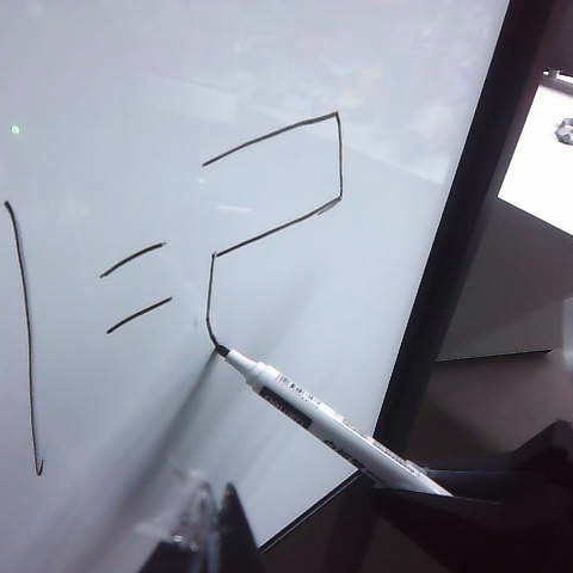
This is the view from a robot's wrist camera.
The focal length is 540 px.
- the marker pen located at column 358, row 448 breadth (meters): 0.014
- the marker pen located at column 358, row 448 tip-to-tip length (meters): 0.116
